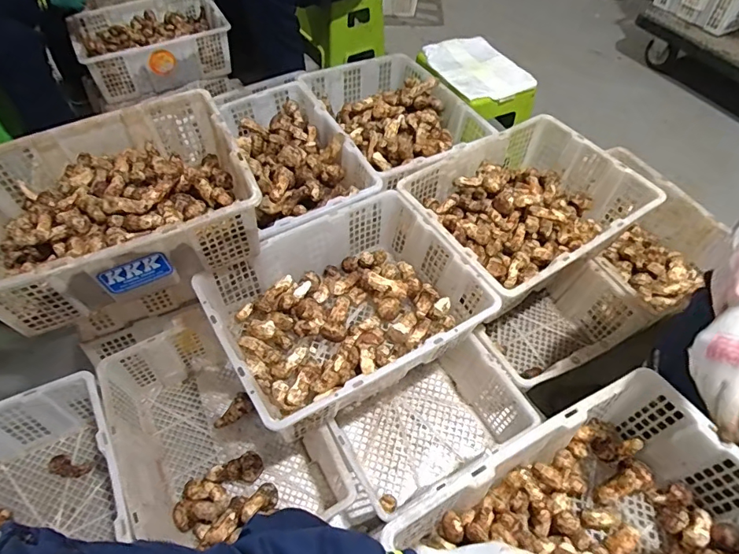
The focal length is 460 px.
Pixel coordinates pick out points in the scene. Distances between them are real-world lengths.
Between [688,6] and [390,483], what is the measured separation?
81.60 inches

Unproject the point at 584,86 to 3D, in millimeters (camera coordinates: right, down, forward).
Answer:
(911, -812, 2043)

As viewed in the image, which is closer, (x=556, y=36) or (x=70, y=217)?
(x=70, y=217)

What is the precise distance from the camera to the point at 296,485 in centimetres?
96.4

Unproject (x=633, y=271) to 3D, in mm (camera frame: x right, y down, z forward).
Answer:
(694, -13, 1277)

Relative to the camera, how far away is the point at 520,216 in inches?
41.60

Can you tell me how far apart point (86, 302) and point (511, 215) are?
87.4 centimetres

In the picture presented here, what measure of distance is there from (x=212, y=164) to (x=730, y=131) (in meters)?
1.85

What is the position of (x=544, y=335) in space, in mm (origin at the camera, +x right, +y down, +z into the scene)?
(436, 148, 1197)

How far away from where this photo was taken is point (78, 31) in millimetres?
1464

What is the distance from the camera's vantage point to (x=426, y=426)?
1050 millimetres

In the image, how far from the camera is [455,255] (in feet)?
3.02

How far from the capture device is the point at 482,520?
2.133 ft

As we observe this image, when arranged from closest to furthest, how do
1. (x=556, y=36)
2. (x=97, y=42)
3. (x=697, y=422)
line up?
1. (x=697, y=422)
2. (x=97, y=42)
3. (x=556, y=36)

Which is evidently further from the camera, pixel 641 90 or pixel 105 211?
pixel 641 90

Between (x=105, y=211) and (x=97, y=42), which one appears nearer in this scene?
(x=105, y=211)

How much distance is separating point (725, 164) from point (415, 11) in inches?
59.37

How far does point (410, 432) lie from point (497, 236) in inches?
18.73

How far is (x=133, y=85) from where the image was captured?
1.49m

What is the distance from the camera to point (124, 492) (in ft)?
2.52

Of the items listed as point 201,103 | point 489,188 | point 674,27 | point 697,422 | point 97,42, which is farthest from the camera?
point 674,27

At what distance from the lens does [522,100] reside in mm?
1378

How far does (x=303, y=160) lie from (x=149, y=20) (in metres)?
1.00
